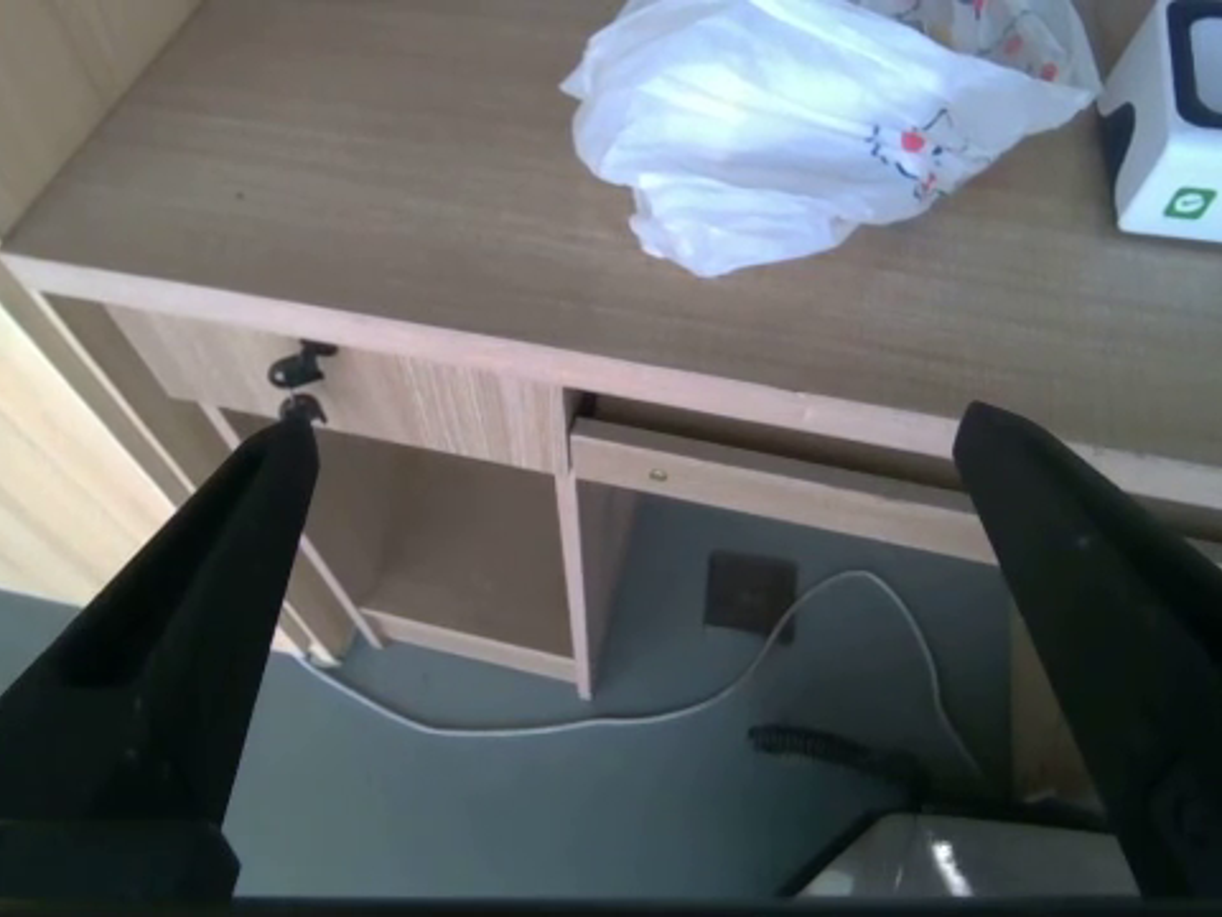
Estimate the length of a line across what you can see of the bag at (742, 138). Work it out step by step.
True span ~ 22.3 cm
Opposite edges: (574, 138), (1024, 138)
Span in pixels = 1024 - 574 = 450 px
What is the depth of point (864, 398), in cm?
39.4
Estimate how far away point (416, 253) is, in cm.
45.2
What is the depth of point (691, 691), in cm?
104.5
